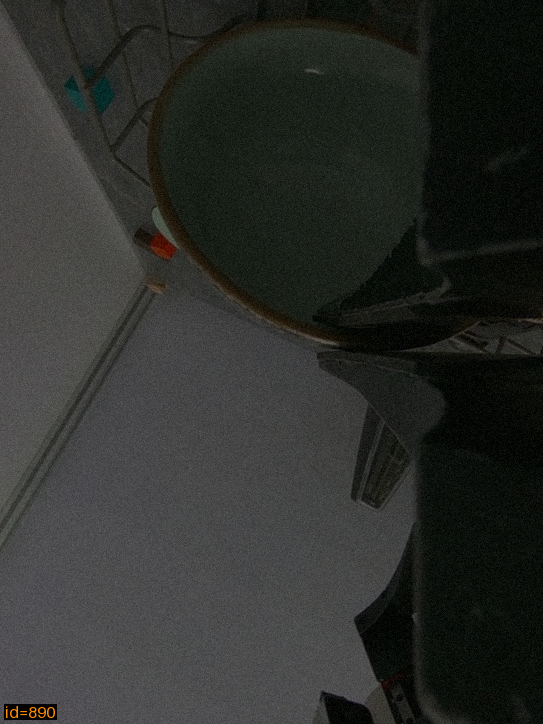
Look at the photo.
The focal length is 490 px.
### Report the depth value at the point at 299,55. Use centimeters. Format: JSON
{"estimate_cm": 17.1}

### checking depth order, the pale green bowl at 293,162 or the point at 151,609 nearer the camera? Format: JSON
{"estimate": "pale green bowl at 293,162"}

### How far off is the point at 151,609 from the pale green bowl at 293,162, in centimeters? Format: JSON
{"estimate_cm": 82.5}

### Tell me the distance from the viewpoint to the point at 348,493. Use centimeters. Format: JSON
{"estimate_cm": 87.1}

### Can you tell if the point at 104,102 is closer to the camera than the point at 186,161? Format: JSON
{"estimate": false}

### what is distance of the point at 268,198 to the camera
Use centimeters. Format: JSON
{"estimate_cm": 18.0}

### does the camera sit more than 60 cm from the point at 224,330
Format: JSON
{"estimate": true}

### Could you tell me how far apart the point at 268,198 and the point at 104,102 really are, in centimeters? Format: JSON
{"estimate_cm": 31.1}

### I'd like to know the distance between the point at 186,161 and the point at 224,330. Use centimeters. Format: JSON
{"estimate_cm": 78.3}

